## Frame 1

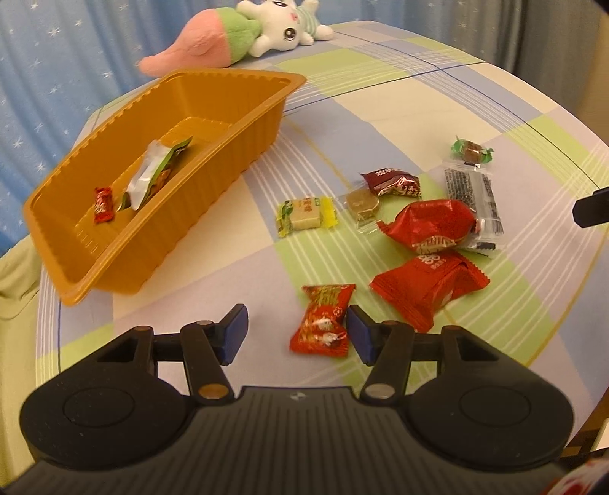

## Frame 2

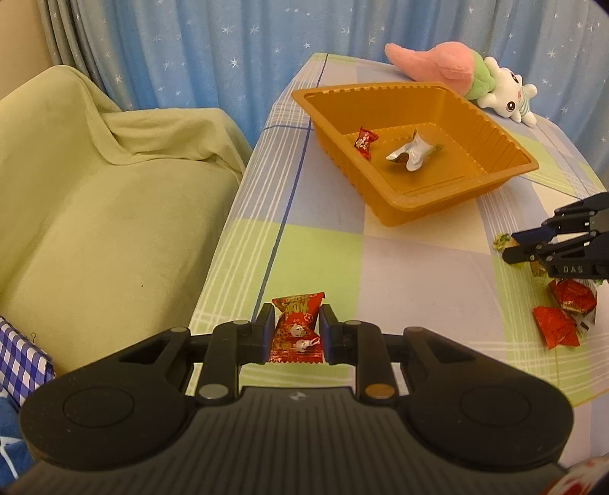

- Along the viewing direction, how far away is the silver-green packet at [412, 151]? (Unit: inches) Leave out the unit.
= 12.1
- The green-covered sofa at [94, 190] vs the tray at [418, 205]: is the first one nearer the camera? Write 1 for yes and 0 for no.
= 0
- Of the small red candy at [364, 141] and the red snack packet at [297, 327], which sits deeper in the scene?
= small red candy
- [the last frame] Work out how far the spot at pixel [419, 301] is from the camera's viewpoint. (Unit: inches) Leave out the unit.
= 8.7
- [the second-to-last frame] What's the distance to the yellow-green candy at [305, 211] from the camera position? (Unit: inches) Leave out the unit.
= 8.3
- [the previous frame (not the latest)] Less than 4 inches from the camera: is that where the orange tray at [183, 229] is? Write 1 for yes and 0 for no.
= 0
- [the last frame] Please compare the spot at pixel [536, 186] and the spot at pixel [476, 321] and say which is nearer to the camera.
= spot at pixel [476, 321]
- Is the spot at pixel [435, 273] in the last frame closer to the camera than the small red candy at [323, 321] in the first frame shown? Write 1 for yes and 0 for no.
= 0
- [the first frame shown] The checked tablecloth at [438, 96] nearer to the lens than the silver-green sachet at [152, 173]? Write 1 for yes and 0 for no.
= 0
